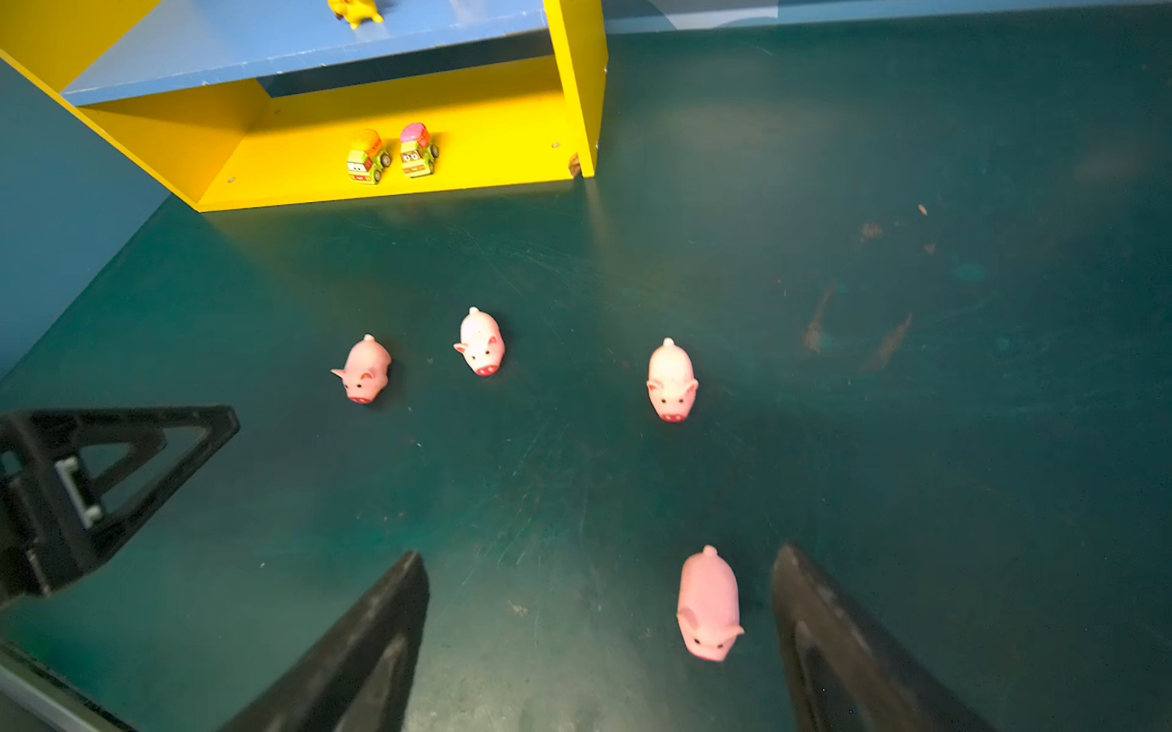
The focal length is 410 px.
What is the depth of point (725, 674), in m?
0.222
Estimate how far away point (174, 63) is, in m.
0.390
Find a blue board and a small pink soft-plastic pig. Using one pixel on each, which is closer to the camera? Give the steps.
Blue board: at (201, 41), depth ≈ 40.3 cm
Small pink soft-plastic pig: at (368, 362), depth ≈ 33.2 cm
Compare the depths: 33.2 < 40.3
Closer: small pink soft-plastic pig
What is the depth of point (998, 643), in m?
0.207
